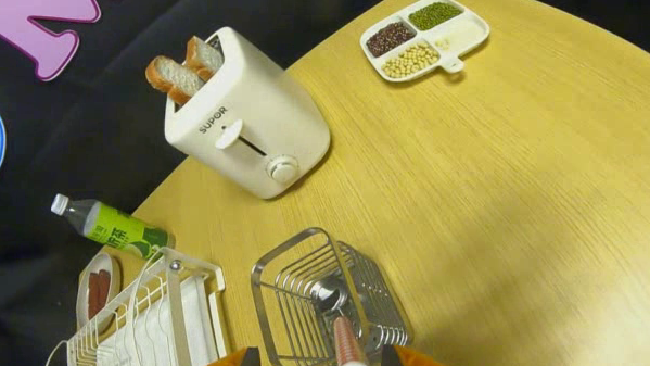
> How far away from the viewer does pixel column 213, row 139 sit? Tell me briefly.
The z-distance from the camera to pixel column 213, row 139 is 324mm.
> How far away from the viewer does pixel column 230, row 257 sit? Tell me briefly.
The z-distance from the camera to pixel column 230, row 257 is 410mm.
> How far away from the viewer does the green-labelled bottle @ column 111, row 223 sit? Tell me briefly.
The z-distance from the camera to the green-labelled bottle @ column 111, row 223 is 422mm.
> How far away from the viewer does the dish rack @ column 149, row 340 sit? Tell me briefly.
The z-distance from the camera to the dish rack @ column 149, row 340 is 411mm.
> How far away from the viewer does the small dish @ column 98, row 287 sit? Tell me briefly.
The z-distance from the camera to the small dish @ column 98, row 287 is 575mm.
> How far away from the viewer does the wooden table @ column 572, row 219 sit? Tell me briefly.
The z-distance from the camera to the wooden table @ column 572, row 219 is 214mm.
